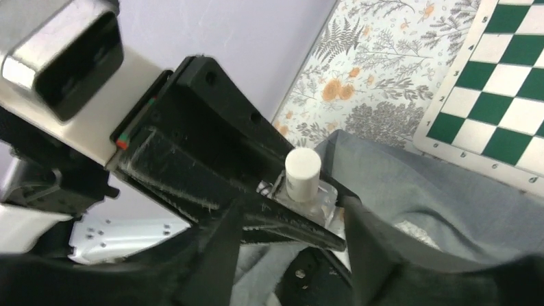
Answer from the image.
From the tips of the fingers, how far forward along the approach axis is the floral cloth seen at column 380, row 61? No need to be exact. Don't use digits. thirty-eight centimetres
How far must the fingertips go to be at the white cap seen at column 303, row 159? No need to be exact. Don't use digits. three centimetres
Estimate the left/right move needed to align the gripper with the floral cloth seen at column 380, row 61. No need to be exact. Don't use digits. fifteen centimetres right
